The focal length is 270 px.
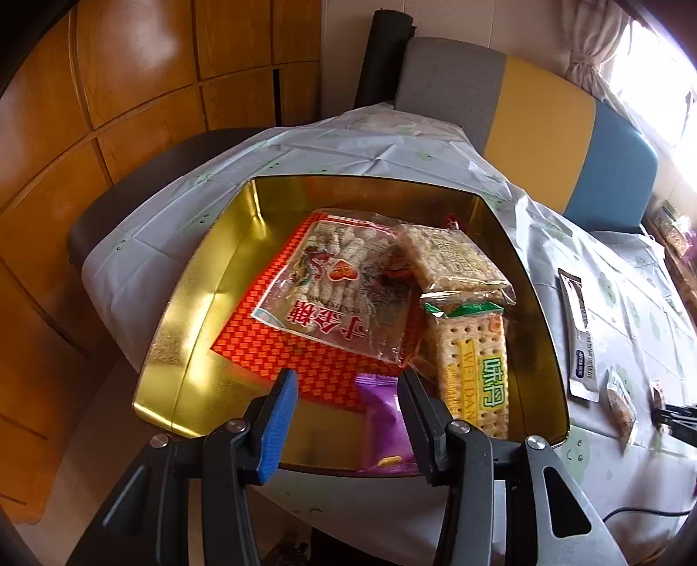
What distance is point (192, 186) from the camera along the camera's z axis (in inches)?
14.55

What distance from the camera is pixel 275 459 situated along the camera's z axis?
0.074 m

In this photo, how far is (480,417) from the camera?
0.458ft

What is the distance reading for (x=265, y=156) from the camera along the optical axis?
0.425 meters

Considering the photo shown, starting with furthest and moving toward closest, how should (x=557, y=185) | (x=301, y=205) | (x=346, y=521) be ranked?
(x=557, y=185), (x=301, y=205), (x=346, y=521)

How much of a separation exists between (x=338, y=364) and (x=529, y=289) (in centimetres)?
16.4

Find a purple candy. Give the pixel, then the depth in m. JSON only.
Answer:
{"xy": [384, 431], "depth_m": 0.133}

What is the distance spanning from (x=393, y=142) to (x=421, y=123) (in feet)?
0.936

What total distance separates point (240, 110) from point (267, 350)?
1007mm

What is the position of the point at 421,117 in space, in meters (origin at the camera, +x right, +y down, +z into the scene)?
(0.248, -0.615, 0.699)

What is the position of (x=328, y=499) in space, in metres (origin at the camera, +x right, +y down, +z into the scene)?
(-0.012, 0.132, 0.146)

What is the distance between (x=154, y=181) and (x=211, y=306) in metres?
0.424

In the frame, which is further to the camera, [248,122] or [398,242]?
[248,122]

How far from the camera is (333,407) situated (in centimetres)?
17.5

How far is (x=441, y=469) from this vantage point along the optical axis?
0.207ft

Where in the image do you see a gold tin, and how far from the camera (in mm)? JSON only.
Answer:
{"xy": [205, 296], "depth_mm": 215}

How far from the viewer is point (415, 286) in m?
0.231

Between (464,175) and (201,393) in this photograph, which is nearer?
(201,393)

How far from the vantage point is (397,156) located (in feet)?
1.392
